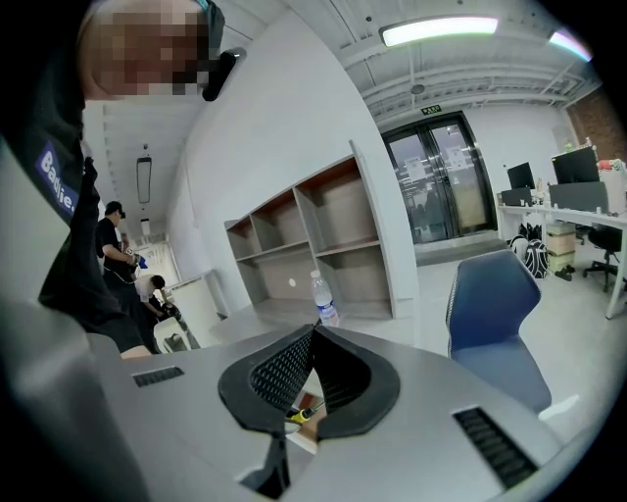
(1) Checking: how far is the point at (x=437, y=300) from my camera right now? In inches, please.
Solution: 57.3 inches
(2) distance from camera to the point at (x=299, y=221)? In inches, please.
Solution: 27.8 inches
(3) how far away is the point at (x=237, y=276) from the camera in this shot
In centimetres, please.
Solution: 116.8 centimetres
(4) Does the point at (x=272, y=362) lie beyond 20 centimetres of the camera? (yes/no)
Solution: No
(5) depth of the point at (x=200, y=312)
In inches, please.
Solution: 40.8 inches
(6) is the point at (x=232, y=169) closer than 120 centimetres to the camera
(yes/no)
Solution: Yes
